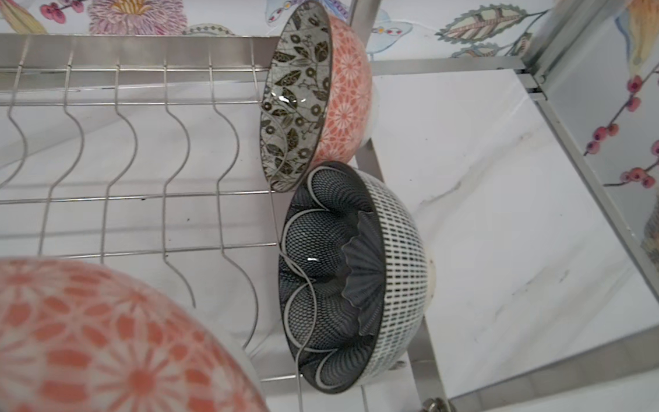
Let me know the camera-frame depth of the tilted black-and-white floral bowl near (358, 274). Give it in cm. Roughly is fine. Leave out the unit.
25
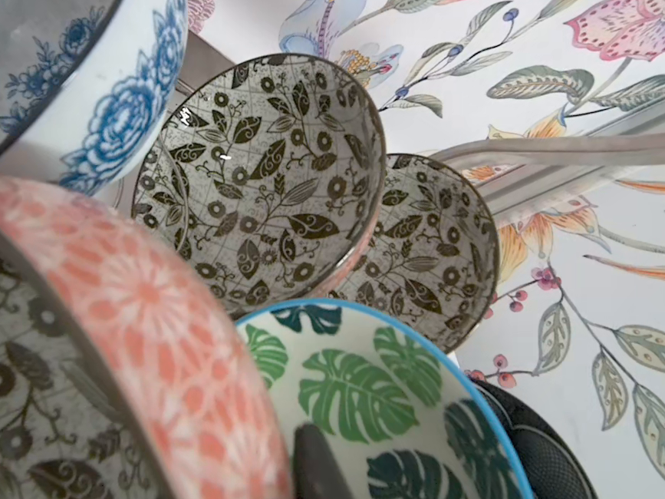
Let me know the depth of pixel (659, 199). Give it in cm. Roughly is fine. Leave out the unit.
58
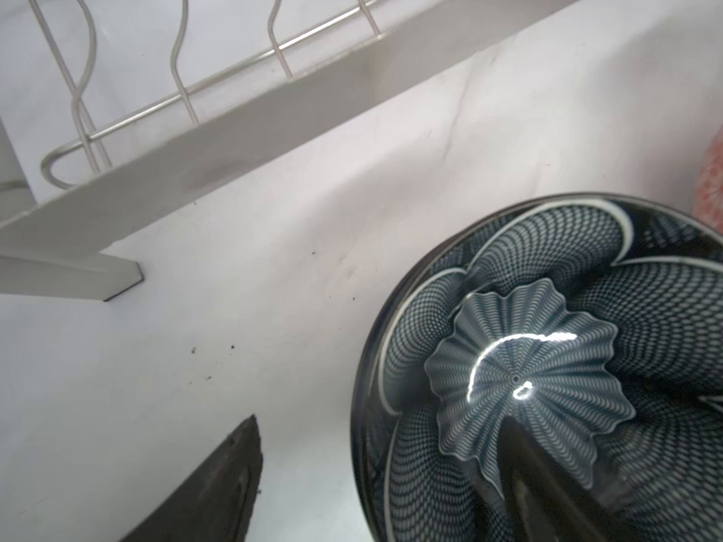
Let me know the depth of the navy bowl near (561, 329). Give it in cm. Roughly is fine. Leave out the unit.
11
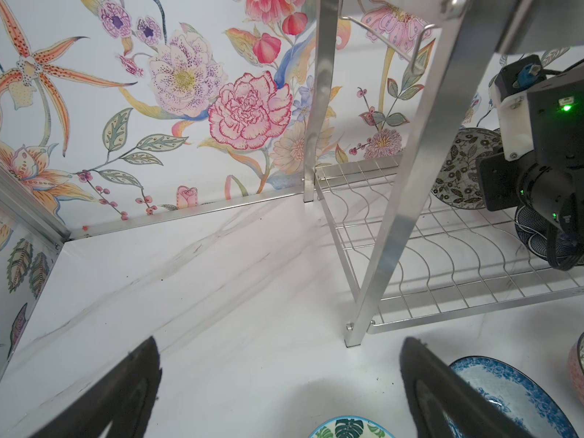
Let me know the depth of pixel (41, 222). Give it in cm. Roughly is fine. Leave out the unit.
46
